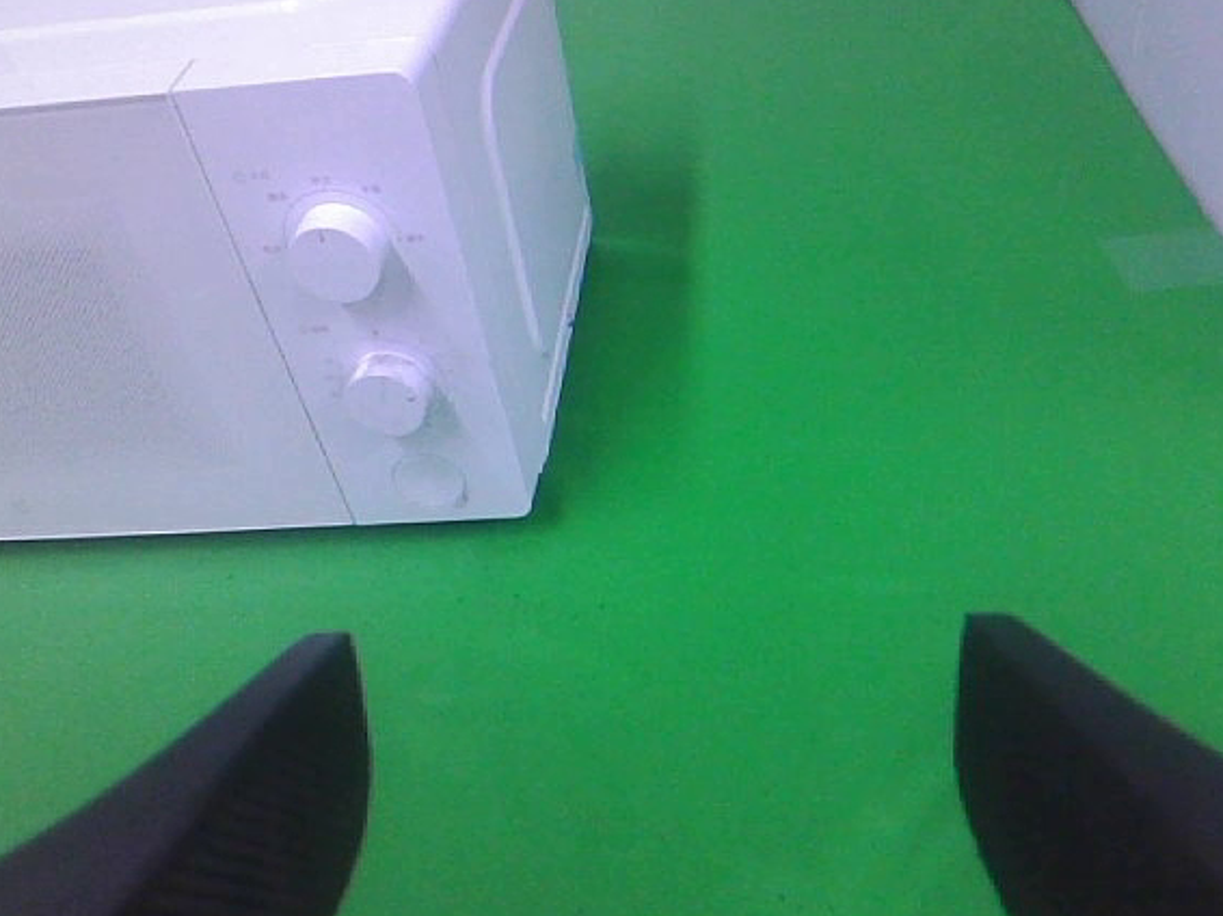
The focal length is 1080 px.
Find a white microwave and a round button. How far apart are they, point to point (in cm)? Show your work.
White microwave: pixel (271, 212), depth ≈ 42.8 cm
Round button: pixel (338, 245), depth ≈ 41.7 cm
Gap across the image ≈ 3.3 cm
Depth gap = 42.8 - 41.7 = 1.1 cm
Straight-line distance = √(gap across the image² + depth gap²) = √(3.3² + 1.1²) = 3.5 cm
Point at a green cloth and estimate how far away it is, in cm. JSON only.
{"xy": [876, 396], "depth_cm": 60.6}
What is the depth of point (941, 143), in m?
0.80
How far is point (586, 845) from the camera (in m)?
0.43
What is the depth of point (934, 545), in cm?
52.6
